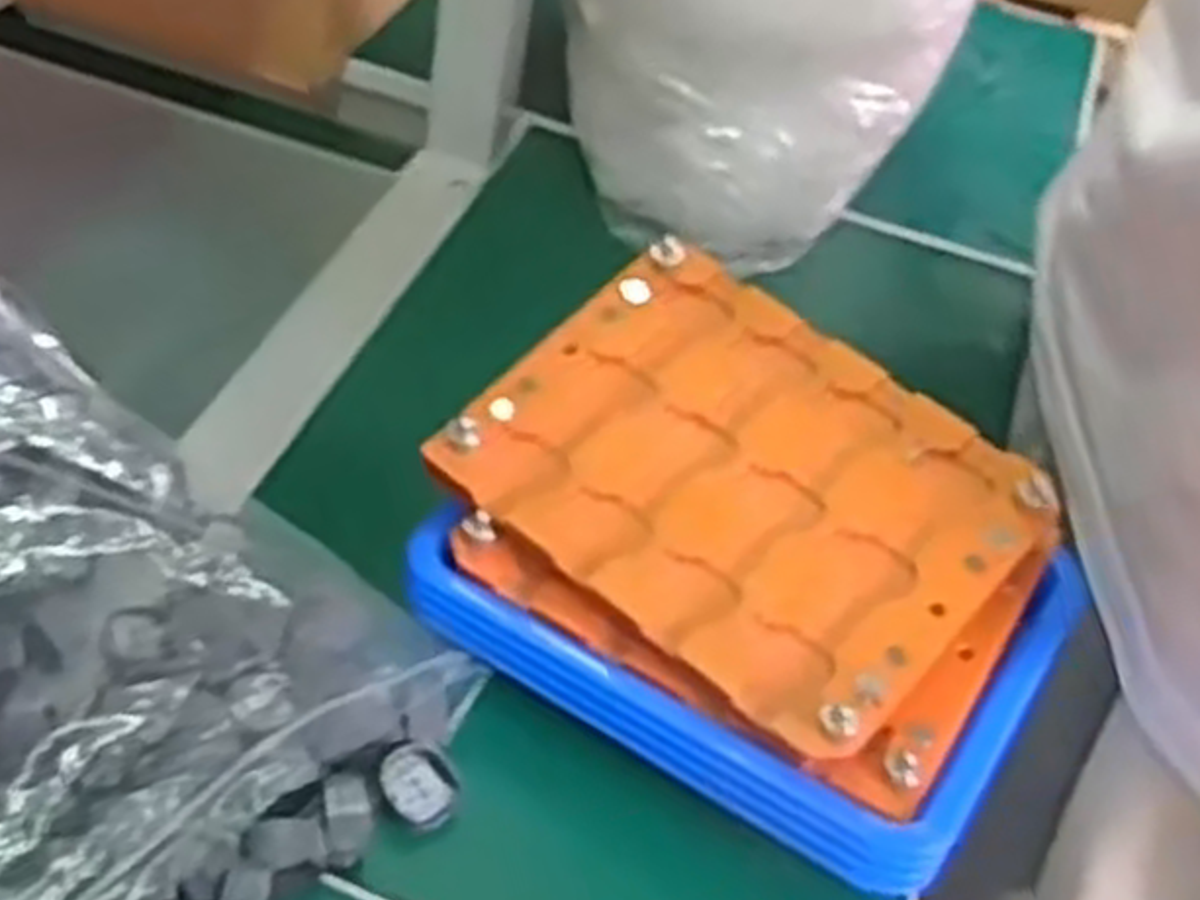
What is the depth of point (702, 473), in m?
0.561
